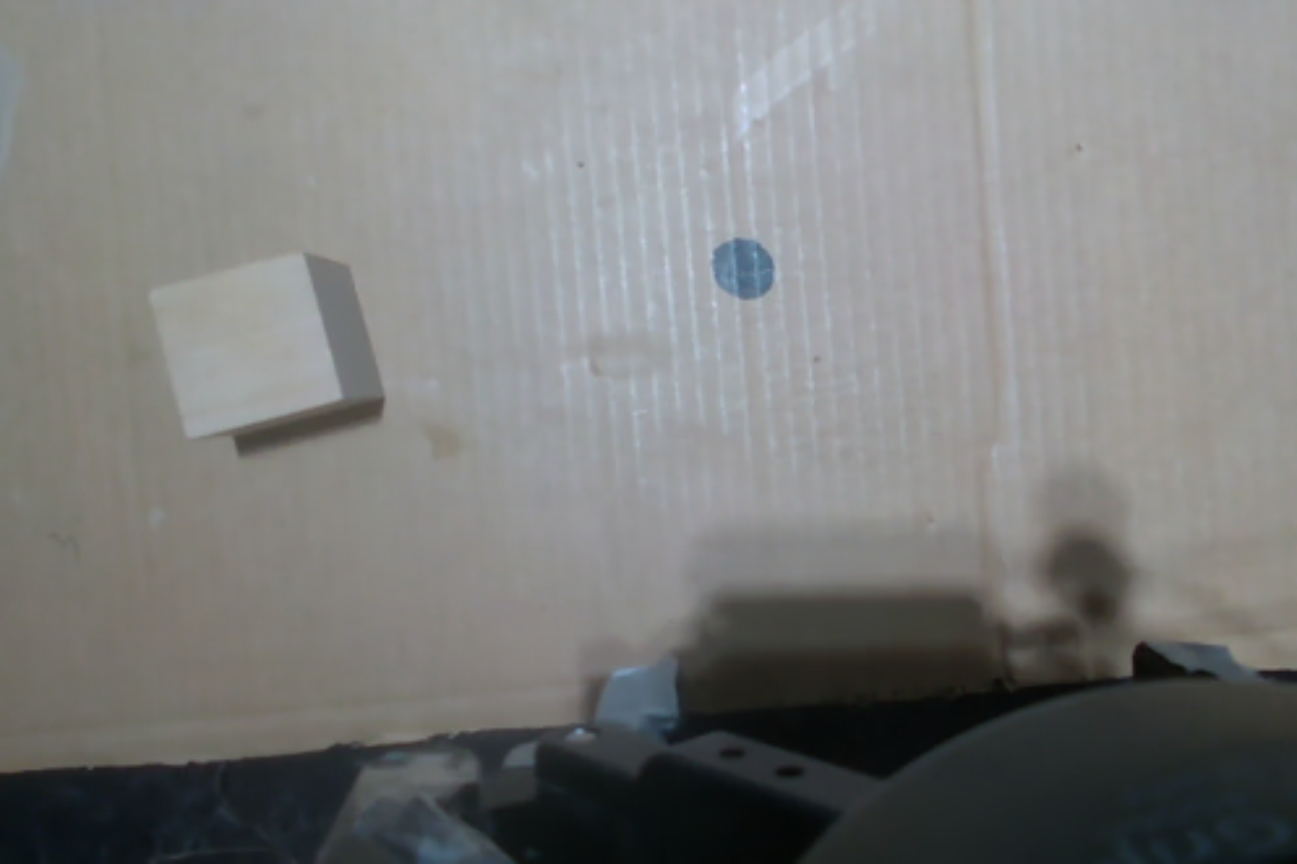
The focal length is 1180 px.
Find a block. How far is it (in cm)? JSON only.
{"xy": [270, 353], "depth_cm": 36.8}
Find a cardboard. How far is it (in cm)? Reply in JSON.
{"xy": [1029, 447], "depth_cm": 41.7}
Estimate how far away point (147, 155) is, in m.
0.417
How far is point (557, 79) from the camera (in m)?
0.417
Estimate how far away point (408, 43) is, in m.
0.417
